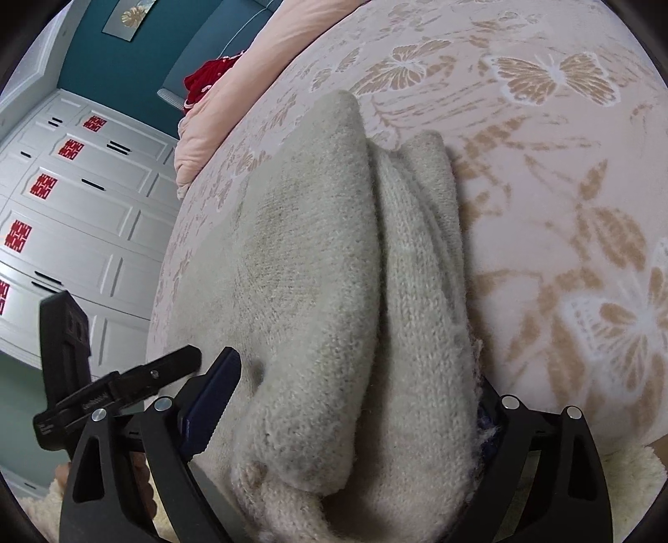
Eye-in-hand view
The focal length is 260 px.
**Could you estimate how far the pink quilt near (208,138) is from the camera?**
about 33.2 inches

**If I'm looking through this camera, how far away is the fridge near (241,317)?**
I'd need a view that shows the fridge, and this one doesn't.

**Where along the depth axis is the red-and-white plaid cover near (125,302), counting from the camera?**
I can't tell, because I don't see any red-and-white plaid cover.

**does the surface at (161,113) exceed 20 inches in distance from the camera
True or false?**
true

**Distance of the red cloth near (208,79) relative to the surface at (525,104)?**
about 58.6 inches

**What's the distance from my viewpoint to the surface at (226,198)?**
about 17.8 inches

